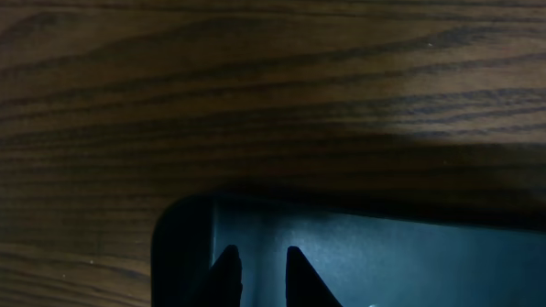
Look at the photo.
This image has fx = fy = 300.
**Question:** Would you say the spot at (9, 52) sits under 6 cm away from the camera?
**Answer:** no

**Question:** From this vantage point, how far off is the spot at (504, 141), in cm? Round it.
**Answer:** 13 cm

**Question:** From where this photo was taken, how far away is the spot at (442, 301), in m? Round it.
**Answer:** 0.14 m

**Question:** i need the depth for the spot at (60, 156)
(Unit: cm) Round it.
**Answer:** 15 cm

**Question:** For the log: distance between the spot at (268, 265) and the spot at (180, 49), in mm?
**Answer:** 110 mm

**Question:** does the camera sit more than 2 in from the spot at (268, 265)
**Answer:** yes

